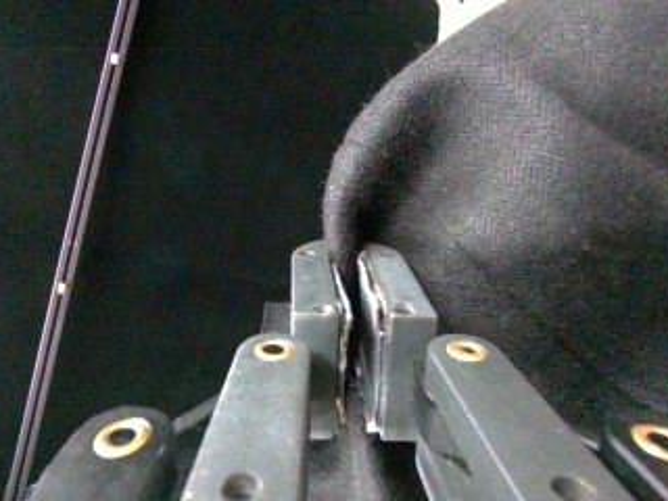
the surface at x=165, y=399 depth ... 1.194 metres
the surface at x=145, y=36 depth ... 1.047 metres
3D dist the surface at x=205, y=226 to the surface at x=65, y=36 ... 0.533 metres
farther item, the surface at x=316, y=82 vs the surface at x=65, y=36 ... the surface at x=316, y=82
